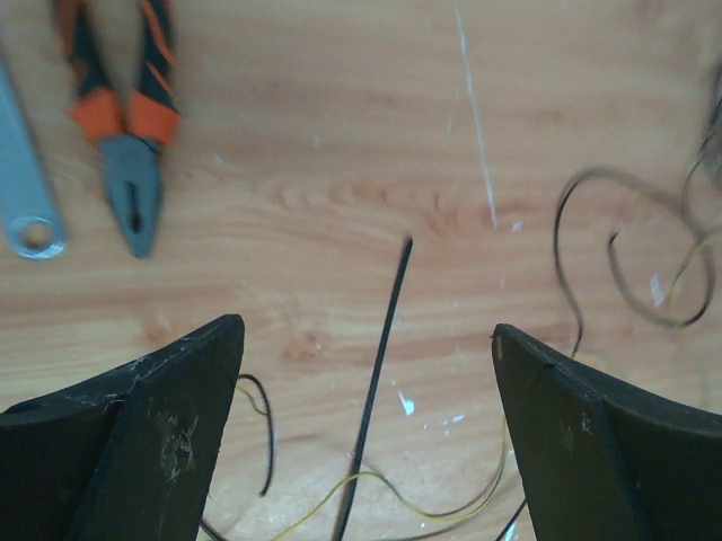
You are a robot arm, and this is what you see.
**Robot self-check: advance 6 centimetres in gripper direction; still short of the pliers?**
yes

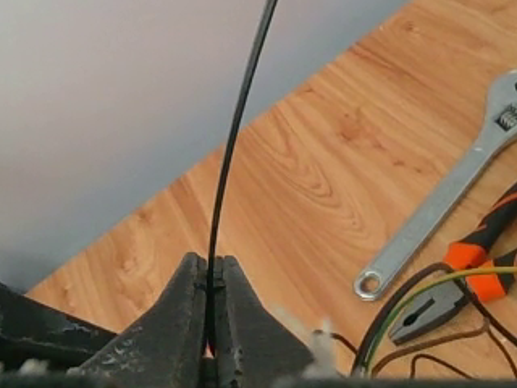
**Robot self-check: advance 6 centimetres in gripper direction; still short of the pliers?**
yes

